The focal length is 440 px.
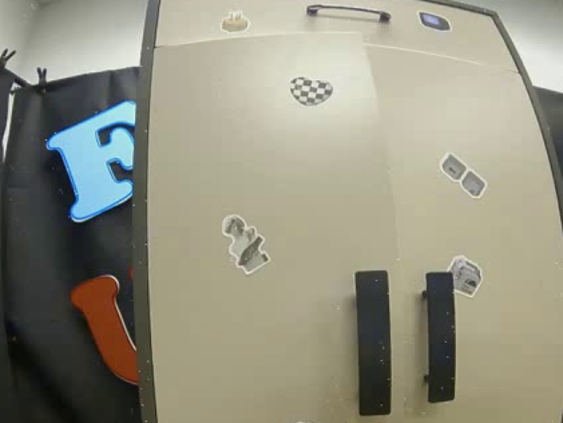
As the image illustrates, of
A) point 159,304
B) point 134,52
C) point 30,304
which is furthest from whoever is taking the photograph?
point 134,52

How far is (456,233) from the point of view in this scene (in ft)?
1.439

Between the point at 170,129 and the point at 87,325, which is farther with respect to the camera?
the point at 87,325

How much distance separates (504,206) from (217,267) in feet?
1.083

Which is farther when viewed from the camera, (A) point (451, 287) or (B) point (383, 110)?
(B) point (383, 110)

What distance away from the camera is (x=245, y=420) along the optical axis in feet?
1.210

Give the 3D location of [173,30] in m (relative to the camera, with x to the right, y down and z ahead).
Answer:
(-0.126, -0.270, 0.494)

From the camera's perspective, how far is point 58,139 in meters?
1.029

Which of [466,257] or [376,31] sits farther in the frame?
[376,31]

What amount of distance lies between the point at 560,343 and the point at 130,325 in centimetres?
89.0

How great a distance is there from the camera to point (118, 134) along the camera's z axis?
1.052 metres

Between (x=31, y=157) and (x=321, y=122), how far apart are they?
87.4 centimetres

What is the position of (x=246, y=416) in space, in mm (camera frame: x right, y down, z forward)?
(-32, 221, 370)

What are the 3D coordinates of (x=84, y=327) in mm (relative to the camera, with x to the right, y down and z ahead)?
(-485, 302, 952)

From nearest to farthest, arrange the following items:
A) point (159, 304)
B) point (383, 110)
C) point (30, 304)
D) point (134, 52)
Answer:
1. point (159, 304)
2. point (383, 110)
3. point (30, 304)
4. point (134, 52)

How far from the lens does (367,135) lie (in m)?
0.456

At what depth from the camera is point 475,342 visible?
0.410 metres

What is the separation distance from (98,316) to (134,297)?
25.52 inches

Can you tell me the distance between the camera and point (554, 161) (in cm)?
47.6

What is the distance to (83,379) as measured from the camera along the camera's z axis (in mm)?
906

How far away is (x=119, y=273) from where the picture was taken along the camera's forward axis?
97.9 cm

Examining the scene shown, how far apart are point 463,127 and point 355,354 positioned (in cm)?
32.1

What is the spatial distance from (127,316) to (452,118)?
2.769 ft
